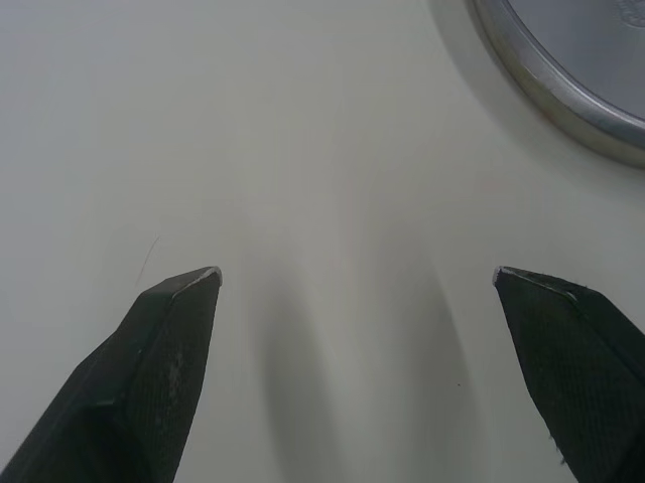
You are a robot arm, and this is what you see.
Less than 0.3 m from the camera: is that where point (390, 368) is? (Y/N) Y.
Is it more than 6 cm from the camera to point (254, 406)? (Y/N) Y.
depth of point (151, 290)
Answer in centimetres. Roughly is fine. 8 cm.
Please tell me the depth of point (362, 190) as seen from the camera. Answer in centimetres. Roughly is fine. 15 cm.
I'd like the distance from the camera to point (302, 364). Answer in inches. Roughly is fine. 5 in.
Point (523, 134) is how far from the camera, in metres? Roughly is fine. 0.14 m.
